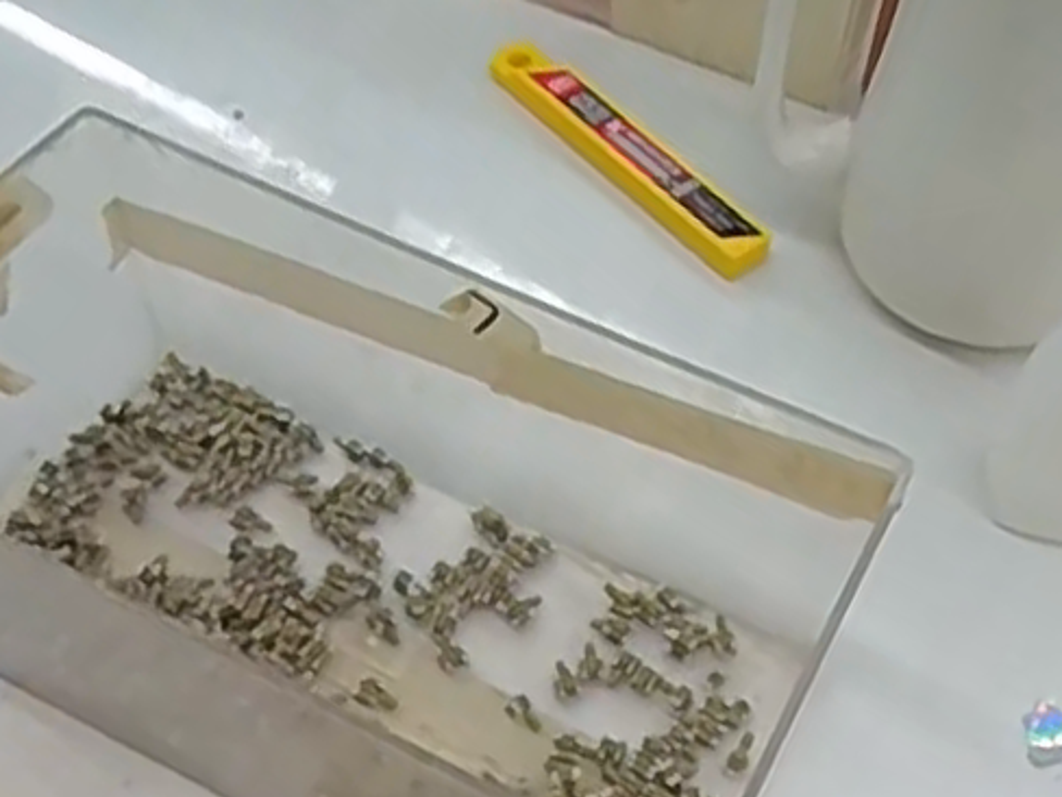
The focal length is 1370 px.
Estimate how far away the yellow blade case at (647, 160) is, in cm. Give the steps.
Endpoints: (501, 48), (757, 267)
Actual span ≈ 9.2 cm
Apparent span = √((757 − 501)² + (267 − 48)²) = 337 px
Distance = focal length × actual span / apparent span = 1370 × 9.2 / 337 = 37.4 cm
